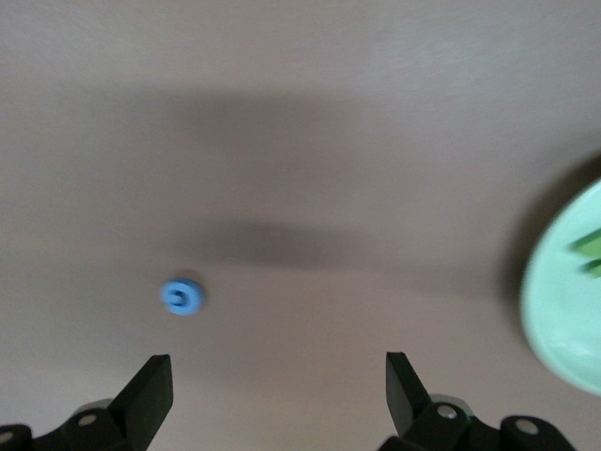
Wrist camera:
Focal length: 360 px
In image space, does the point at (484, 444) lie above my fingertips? No.
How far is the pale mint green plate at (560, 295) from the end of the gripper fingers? 9.0 inches in a straight line.
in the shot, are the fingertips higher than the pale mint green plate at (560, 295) No.
